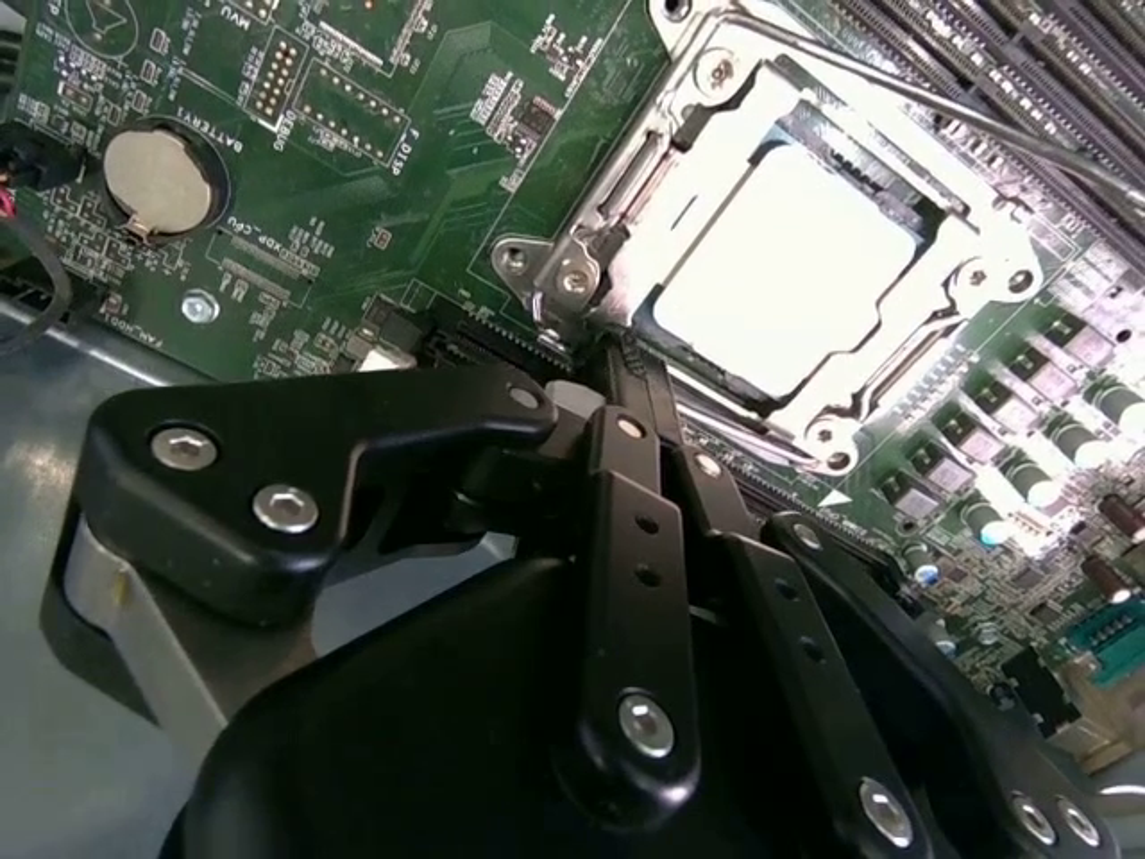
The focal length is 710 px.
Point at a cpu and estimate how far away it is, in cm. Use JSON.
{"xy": [788, 285], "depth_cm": 14.6}
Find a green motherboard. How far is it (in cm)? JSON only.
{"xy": [360, 161], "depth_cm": 14.1}
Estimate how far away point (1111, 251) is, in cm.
15.1
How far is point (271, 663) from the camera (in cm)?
6.9
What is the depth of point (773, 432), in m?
0.17
